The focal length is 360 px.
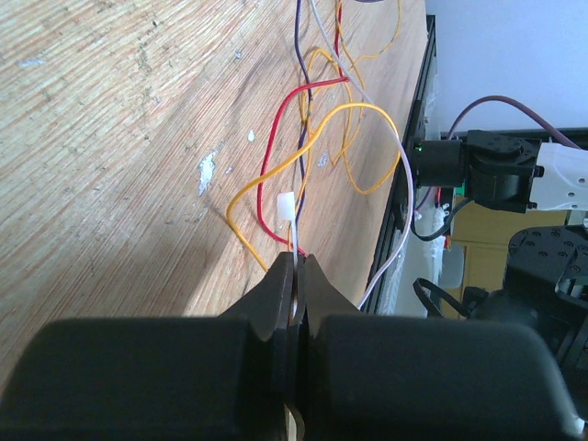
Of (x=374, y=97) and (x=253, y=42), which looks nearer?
(x=253, y=42)

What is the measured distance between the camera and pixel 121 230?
10.9cm

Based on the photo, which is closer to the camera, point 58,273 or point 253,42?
point 58,273

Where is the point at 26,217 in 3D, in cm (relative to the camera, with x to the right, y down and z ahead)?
(-6.5, -0.1, 8.6)

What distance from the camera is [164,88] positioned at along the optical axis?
4.73 inches

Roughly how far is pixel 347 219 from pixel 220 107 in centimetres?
17.6

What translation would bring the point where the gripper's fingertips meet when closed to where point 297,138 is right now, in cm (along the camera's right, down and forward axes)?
(0.8, -6.6, 5.7)

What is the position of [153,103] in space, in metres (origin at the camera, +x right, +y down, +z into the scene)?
(-0.046, -0.038, 0.116)

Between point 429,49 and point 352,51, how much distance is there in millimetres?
430

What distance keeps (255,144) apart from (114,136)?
75 mm

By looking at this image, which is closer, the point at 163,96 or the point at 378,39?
the point at 163,96

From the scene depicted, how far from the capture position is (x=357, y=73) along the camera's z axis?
0.959ft

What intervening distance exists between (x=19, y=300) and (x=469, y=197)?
47.0 centimetres

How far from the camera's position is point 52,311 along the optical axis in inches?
3.65

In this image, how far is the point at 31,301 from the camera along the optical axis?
8.8 centimetres

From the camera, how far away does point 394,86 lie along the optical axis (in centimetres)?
40.9

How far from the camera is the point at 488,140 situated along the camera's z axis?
0.429 meters

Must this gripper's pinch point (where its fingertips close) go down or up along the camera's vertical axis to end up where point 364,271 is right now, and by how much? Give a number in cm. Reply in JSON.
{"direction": "down", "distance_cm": 3.1}

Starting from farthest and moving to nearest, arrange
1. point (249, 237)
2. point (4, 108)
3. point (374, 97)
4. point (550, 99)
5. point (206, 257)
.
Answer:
point (550, 99)
point (374, 97)
point (249, 237)
point (206, 257)
point (4, 108)

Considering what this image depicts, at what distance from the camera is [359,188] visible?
320 mm

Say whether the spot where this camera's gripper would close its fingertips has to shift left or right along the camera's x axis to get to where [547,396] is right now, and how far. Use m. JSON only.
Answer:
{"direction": "right", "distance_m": 0.028}

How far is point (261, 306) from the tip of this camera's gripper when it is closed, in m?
0.062

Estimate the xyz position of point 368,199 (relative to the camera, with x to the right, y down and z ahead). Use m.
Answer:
(0.072, -0.021, 0.350)

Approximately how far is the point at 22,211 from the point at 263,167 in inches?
4.16

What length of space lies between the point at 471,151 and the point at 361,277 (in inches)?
8.78

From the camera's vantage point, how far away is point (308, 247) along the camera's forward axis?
9.08 inches

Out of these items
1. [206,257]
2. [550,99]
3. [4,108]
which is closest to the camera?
[4,108]
